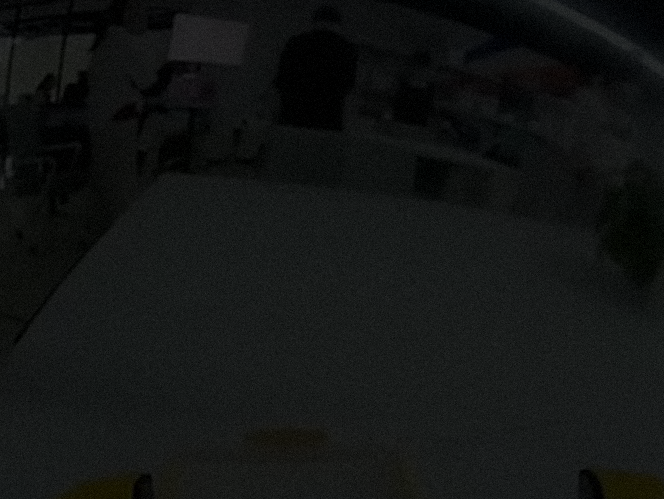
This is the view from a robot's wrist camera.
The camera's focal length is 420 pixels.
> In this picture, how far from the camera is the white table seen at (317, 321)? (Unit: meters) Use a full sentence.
Looking through the camera, the white table seen at (317, 321) is about 0.49 m away.
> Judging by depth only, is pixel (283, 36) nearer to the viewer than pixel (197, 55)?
No.
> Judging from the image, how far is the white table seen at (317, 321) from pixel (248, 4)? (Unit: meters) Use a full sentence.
From the white table seen at (317, 321) to pixel (248, 4) it is 4.52 m.
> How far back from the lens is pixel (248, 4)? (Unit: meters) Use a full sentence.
The camera's distance to pixel (248, 4) comes out to 3.94 m.
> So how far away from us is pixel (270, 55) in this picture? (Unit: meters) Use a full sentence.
The range from the camera to pixel (270, 55) is 4.13 m.
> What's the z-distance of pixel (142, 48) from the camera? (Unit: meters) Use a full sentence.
From the lens, pixel (142, 48) is about 1.81 m away.
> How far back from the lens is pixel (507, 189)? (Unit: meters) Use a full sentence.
The distance from the camera to pixel (507, 189) is 2.85 m.
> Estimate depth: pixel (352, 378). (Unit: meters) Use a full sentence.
Pixel (352, 378) lies at roughly 0.40 m from the camera.
